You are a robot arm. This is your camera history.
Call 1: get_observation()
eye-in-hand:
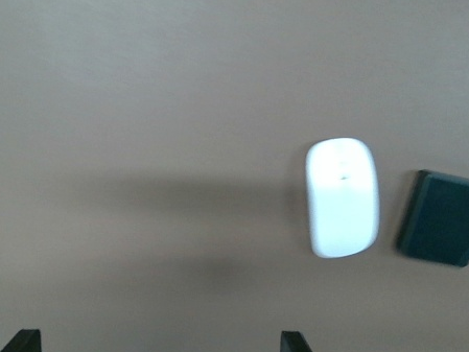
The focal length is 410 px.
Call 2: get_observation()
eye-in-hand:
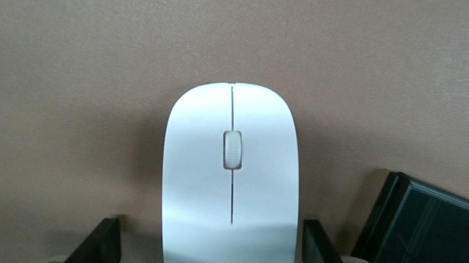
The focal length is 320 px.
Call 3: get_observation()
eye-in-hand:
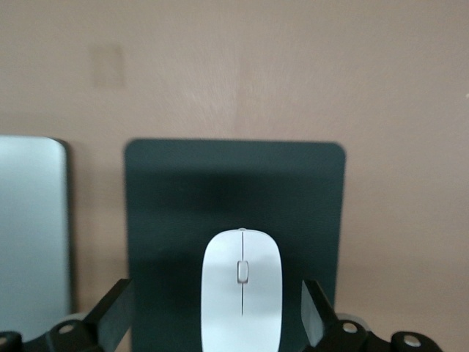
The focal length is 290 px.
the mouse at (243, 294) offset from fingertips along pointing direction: 3.9 cm
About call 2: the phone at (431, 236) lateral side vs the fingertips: Right
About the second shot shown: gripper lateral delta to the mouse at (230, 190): Right by 1.0 cm
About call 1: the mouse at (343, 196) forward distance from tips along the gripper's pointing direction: 19.6 cm
